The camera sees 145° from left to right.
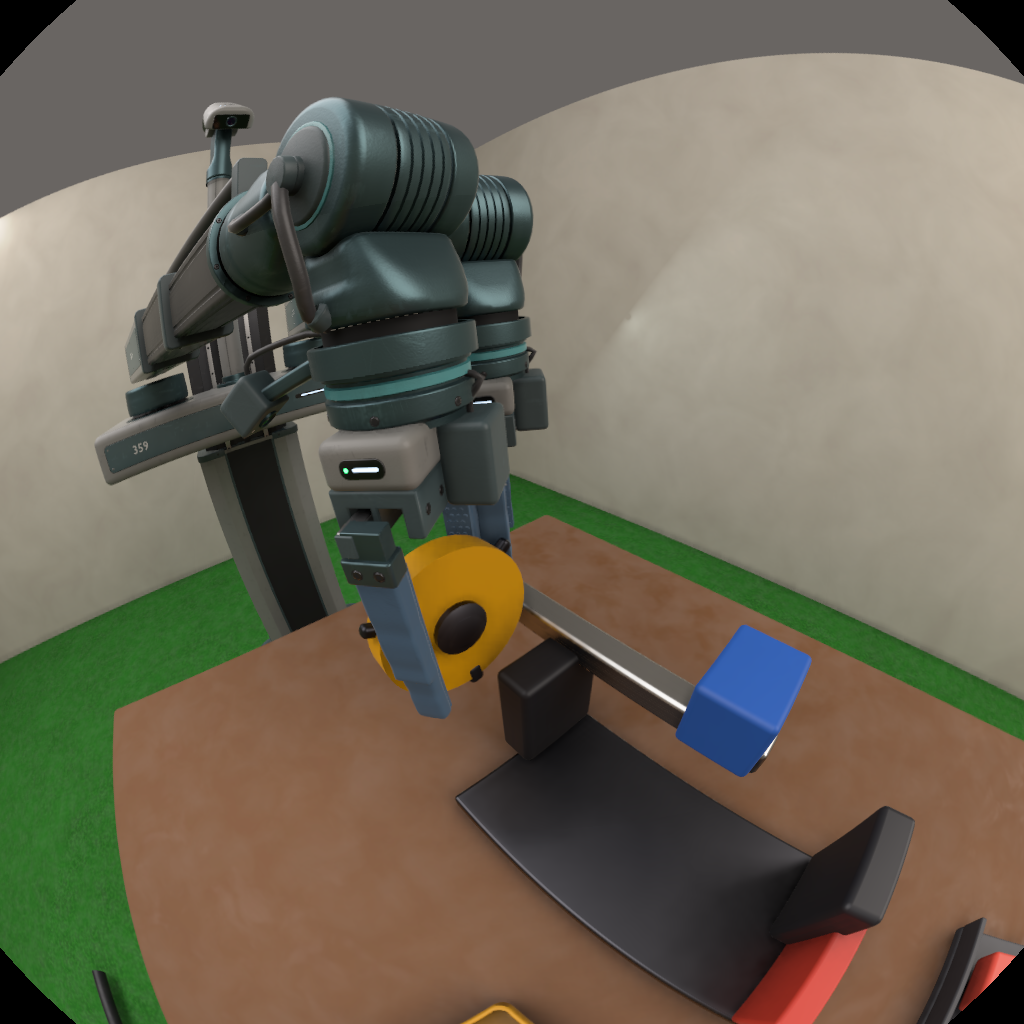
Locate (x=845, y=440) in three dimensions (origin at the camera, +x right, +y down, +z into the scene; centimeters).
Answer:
(129.2, -27.7, 118.1)

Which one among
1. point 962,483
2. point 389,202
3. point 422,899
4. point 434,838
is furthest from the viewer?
point 962,483

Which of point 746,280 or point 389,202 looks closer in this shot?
point 389,202

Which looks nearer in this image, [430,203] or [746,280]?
[430,203]

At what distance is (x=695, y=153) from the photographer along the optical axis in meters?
1.122

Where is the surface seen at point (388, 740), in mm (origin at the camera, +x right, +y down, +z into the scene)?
(-106, 196, 299)

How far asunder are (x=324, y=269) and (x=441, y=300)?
0.147 feet

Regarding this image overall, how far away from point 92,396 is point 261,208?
2.385 meters

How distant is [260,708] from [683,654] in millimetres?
431

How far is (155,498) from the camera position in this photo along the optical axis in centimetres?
162.3

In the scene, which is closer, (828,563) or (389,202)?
(389,202)

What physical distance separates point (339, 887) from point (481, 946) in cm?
10.5

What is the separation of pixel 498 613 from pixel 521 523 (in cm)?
201.3

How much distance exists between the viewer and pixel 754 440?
4.939ft

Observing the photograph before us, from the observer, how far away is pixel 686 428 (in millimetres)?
1753

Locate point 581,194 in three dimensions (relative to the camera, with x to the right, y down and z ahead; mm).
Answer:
(360, -1646, 1630)

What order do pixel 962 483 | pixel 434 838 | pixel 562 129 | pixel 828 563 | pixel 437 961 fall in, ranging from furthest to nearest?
pixel 562 129
pixel 828 563
pixel 962 483
pixel 434 838
pixel 437 961

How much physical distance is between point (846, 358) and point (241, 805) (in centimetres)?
188.4

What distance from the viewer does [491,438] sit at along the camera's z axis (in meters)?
0.151

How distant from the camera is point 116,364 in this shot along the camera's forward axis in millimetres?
1259

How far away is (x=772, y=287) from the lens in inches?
46.80

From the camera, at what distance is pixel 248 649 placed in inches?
54.77

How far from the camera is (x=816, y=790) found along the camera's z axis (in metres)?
0.205
